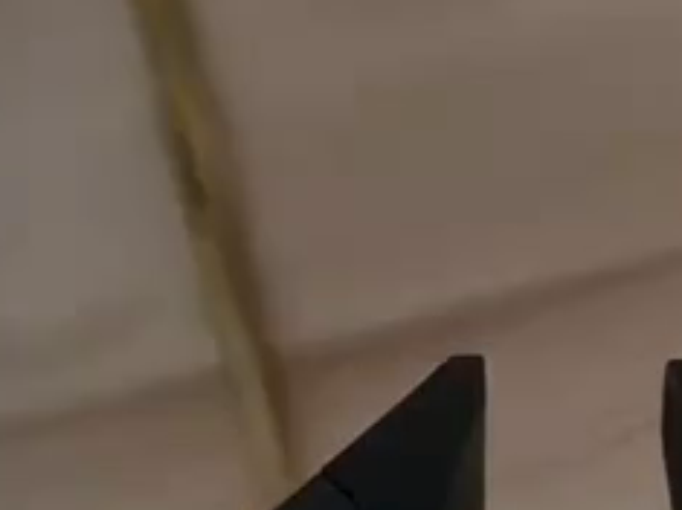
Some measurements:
Estimate how far from the lens the point at x=552, y=207 is.
6.0 inches
What distance separates the point at x=227, y=288 from the camera?
6.2 inches
Tell me the distance between the camera and the point at x=195, y=189.
6.0 inches
The point at x=645, y=175 — depth?
5.9 inches
how far away is the point at x=114, y=404 from the camera in this shot
6.5 inches
